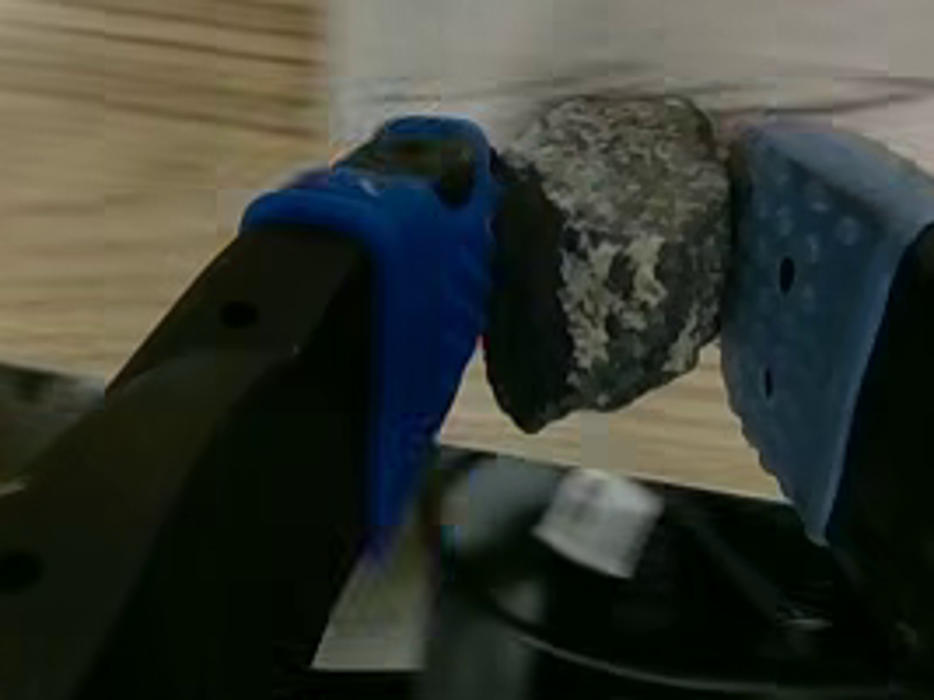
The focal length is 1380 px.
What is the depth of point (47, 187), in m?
0.15
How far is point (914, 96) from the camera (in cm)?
12.7
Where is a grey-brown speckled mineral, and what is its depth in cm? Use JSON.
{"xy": [617, 183], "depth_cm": 14.4}
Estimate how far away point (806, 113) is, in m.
0.13
